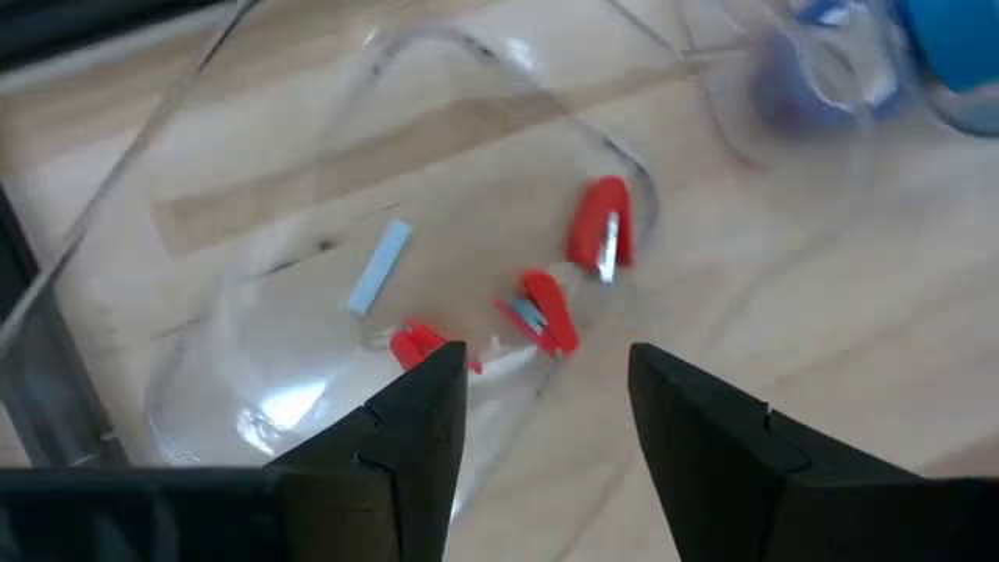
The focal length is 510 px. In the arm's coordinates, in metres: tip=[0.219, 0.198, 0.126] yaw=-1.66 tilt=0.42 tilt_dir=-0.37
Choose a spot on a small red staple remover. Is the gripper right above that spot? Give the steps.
Small red staple remover: pixel (536, 309)
Where the gripper would land: (494, 342)
Offset right in the image ≈ 0.019 m
Offset up in the image ≈ 0.014 m
Image right, in the arm's axes = (cos(yaw), sin(yaw)) = (cos(-1.66), sin(-1.66)) = (-0.089, -0.996)
Image up, in the arm's axes = (-sin(yaw), cos(yaw)) = (0.996, -0.089)
Move = offset right × image right + offset up × image up = 0.019 × (-0.089, -0.996) + 0.014 × (0.996, -0.089) = (0.012, -0.020) m
Goal = tip + move = (0.219, 0.198) + (0.012, -0.020) = (0.231, 0.178) m
Length of the move = √(0.012² + (-0.020)²) = 0.023 m
Lined up (within 0.02 m)? 0.023 ≥ 0.02, so no
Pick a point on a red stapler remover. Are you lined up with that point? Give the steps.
Red stapler remover: pixel (598, 250)
Where the gripper would land: (494, 342)
Offset right in the image ≈ 0.048 m
Offset up in the image ≈ 0.041 m
Image right, in the arm's axes = (cos(yaw), sin(yaw)) = (cos(-1.66), sin(-1.66)) = (-0.089, -0.996)
Image up, in the arm's axes = (-sin(yaw), cos(yaw)) = (0.996, -0.089)
Move = offset right × image right + offset up × image up = 0.048 × (-0.089, -0.996) + 0.041 × (0.996, -0.089) = (0.037, -0.051) m
Goal = tip + move = (0.219, 0.198) + (0.037, -0.051) = (0.256, 0.147) m
Length of the move = √(0.037² + (-0.051)²) = 0.063 m
Lined up (within 0.02 m)? 0.063 ≥ 0.02, so no
